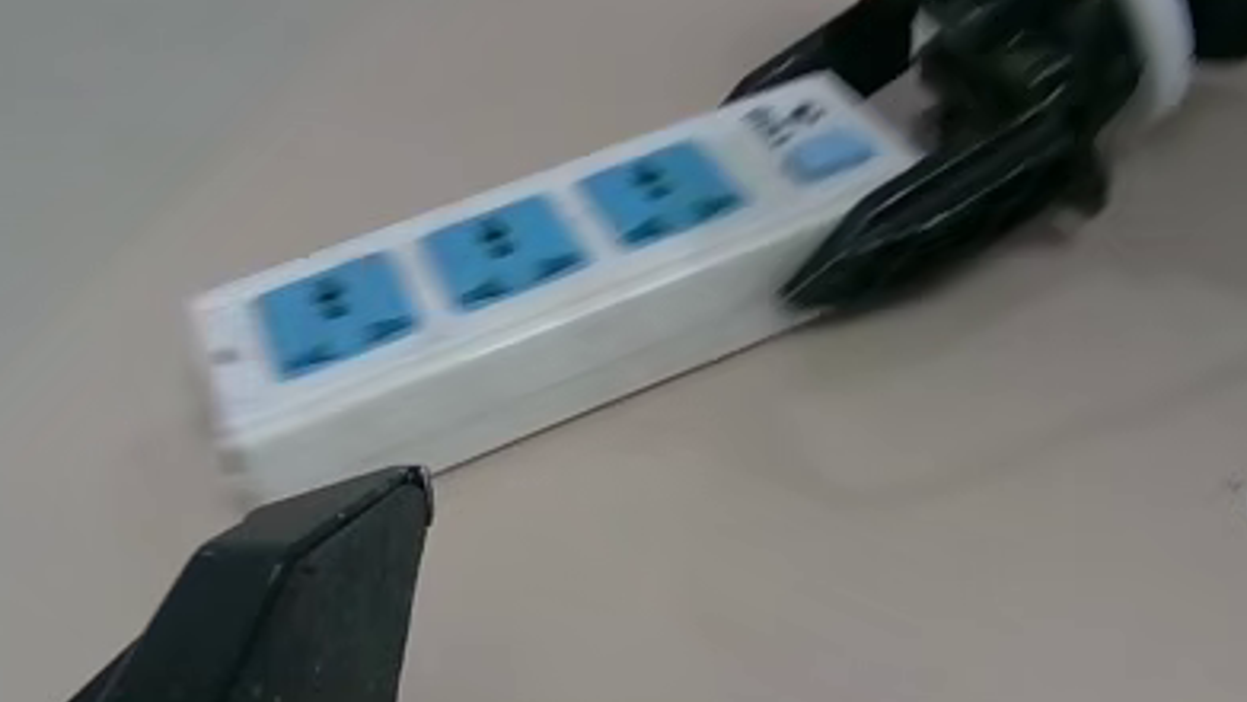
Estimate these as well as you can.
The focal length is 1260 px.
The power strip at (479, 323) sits 28 centimeters from the camera.
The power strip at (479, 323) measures 6 centimeters across.
